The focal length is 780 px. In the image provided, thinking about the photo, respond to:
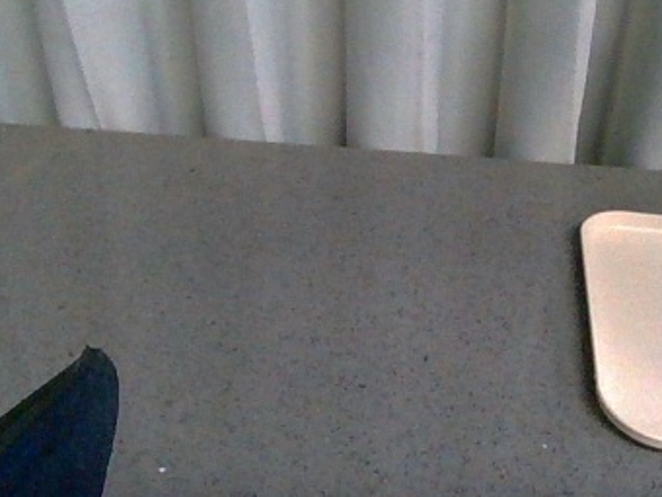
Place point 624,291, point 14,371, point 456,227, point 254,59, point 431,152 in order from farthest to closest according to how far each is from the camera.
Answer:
1. point 431,152
2. point 254,59
3. point 456,227
4. point 624,291
5. point 14,371

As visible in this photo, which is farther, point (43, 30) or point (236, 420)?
point (43, 30)

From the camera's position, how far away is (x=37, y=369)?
45.0 centimetres

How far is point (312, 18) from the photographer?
25.15 inches

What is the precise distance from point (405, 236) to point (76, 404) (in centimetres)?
48.4

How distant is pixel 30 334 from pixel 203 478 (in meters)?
0.163

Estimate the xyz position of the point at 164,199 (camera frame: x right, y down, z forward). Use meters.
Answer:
(-0.131, -0.039, 0.618)

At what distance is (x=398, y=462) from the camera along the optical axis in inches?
15.37

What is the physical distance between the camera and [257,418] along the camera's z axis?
416 mm

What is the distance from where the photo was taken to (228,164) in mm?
669

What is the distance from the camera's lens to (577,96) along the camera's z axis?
0.619 meters

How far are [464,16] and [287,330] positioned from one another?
0.310 metres

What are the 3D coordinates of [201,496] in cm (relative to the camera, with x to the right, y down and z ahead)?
(-6.1, 11.7, 37.6)

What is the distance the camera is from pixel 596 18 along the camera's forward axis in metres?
0.598

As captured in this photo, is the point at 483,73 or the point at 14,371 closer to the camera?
the point at 14,371

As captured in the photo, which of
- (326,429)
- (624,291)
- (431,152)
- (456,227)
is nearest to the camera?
(326,429)

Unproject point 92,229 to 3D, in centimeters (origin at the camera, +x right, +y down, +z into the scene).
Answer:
(-17.6, -1.5, 58.0)

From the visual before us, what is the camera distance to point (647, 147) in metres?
0.634

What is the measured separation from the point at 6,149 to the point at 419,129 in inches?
14.40

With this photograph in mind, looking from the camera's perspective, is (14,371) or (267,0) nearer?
(14,371)

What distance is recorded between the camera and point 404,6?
593 millimetres

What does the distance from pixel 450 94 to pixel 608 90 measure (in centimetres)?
13.3

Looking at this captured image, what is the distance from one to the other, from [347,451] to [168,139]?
406 millimetres
